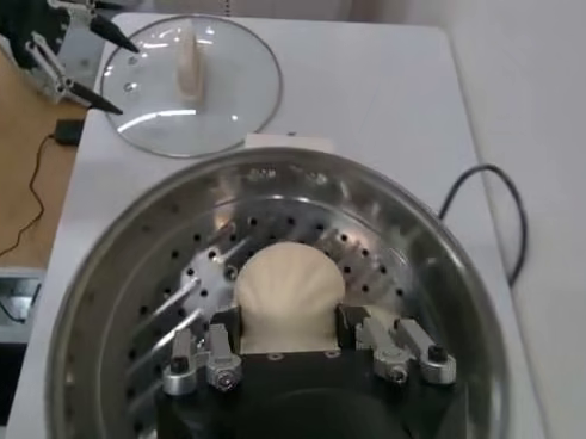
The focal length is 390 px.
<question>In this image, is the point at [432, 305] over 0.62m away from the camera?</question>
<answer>No.</answer>
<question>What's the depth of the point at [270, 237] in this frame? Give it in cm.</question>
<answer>I'd say 35.8cm.</answer>
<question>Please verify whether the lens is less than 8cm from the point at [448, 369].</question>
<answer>No.</answer>
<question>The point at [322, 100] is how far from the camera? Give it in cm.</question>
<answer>62.8cm, roughly.</answer>
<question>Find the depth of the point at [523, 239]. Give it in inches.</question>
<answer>Maybe 20.8in.</answer>
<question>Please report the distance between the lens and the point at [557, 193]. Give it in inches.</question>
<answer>Maybe 18.7in.</answer>
